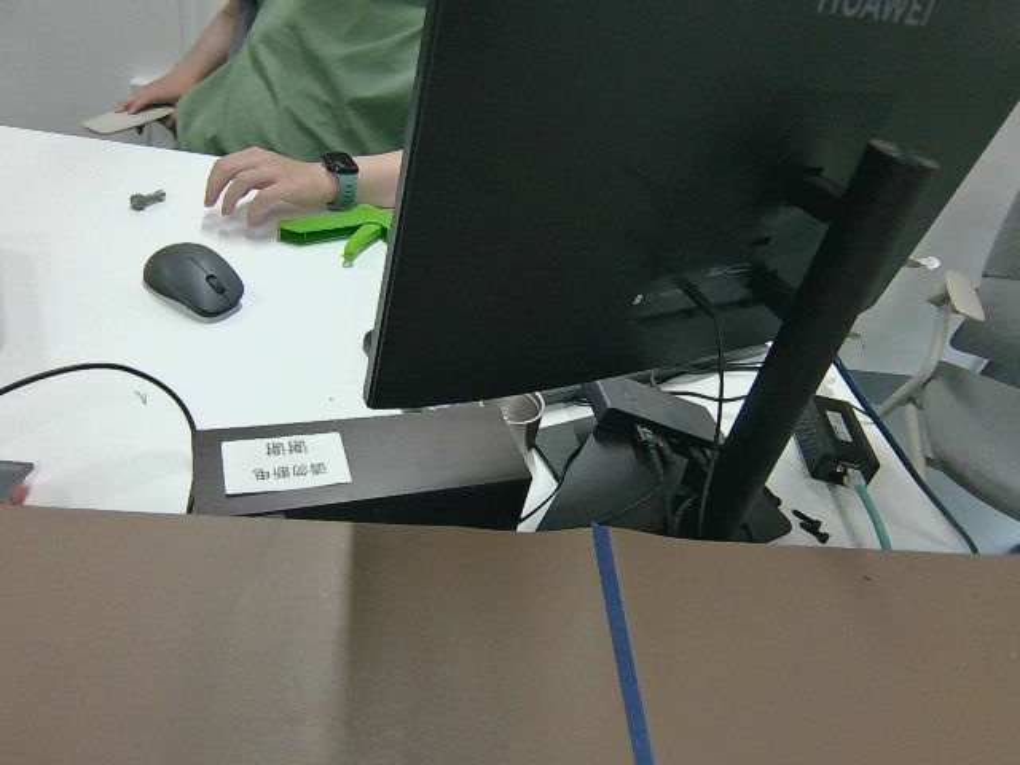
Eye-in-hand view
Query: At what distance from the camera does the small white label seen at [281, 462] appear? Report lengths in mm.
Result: 495
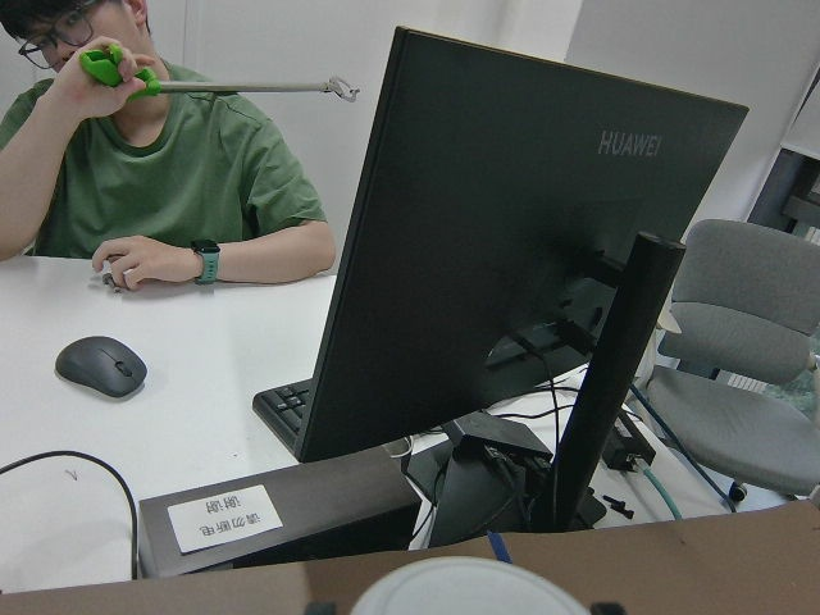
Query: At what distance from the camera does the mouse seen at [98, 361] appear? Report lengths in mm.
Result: 676
